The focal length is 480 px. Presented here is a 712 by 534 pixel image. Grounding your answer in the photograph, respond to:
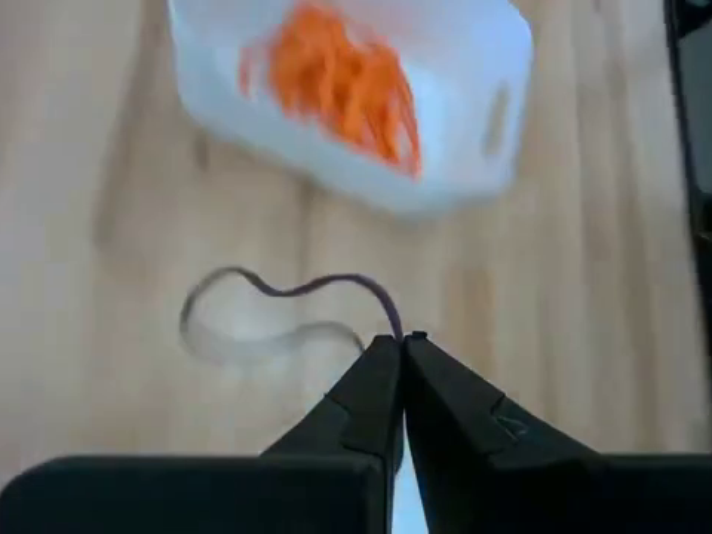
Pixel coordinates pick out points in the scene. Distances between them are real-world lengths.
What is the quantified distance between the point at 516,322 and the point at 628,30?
1.195 ft

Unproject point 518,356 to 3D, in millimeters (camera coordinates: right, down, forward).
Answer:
(117, 65, 344)

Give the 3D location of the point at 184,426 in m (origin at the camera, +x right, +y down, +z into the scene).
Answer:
(-0.090, 0.084, 0.250)

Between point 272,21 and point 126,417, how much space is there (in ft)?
0.861

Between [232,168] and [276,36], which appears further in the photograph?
[276,36]

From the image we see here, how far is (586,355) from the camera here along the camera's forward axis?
370mm

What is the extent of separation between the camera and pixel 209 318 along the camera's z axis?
268 millimetres

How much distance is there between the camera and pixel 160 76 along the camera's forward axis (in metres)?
0.290

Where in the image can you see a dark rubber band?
[287, 303]

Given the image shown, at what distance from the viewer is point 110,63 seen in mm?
280

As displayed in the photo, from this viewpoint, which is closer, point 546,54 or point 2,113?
point 2,113

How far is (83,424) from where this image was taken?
233mm

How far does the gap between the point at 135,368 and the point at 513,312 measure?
254 millimetres

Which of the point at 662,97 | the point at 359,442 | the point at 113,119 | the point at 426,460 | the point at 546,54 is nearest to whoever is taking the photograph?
the point at 359,442

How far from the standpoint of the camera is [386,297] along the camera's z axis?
31.4 centimetres

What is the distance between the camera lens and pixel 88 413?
0.770 feet

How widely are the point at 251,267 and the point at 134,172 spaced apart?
84 millimetres

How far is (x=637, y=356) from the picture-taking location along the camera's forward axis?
39.1 cm
